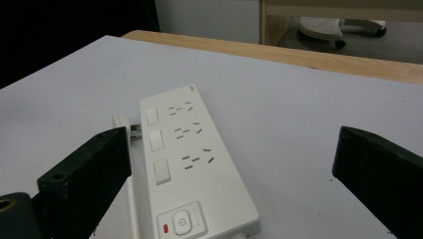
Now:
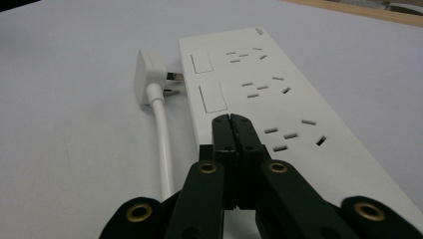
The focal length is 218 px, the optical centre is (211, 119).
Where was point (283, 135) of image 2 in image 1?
[192, 159]
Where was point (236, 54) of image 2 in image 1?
[174, 108]
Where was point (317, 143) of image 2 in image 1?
[208, 162]
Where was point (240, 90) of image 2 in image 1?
[173, 134]
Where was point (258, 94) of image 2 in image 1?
[183, 135]
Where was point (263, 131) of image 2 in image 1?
[181, 159]
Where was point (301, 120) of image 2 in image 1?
[203, 149]
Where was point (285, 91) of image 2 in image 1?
[198, 131]
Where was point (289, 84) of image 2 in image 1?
[202, 126]
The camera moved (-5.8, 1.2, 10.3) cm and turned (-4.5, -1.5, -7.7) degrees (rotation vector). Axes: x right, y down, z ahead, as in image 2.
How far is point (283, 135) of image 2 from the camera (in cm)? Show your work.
Match in image 1: (192, 159)
Lens distortion: small
With the camera's turn undone = (192, 159) rotated by (4.5, 1.5, 7.7) degrees = (194, 139)
Shift in x = 194 - 283 = -89 px
Pixels from centre = 194 - 211 = -17 px
Depth = (focal length * move right - pixels from centre * move ahead) / shift = (218 * (-5.8) - (-17) * 10.3) / (-89) = (-1264.4 - (-175.1)) / (-89) = -1089.3 / (-89) = 12.2 cm
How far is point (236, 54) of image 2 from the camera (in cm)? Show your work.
Match in image 1: (174, 108)
Lens distortion: small
With the camera's turn undone = (174, 108) rotated by (4.5, 1.5, 7.7) degrees = (183, 86)
Shift in x = 183 - 236 = -53 px
Pixels from centre = 183 - 211 = -28 px
Depth = (focal length * move right - pixels from centre * move ahead) / shift = (218 * (-5.8) - (-28) * 10.3) / (-53) = (-1264.4 - (-288.4)) / (-53) = -976 / (-53) = 18.4 cm
